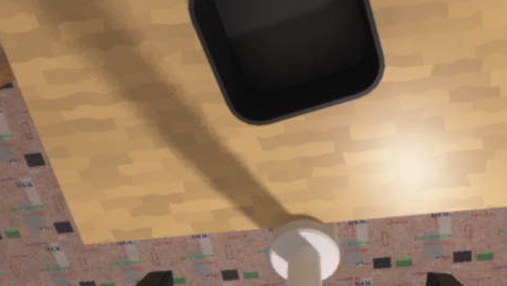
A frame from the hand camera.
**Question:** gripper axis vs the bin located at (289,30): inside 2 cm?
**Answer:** Nope

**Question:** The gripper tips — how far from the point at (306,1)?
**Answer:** Around 31.3 cm

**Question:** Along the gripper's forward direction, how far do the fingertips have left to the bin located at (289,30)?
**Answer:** Around 30.7 cm

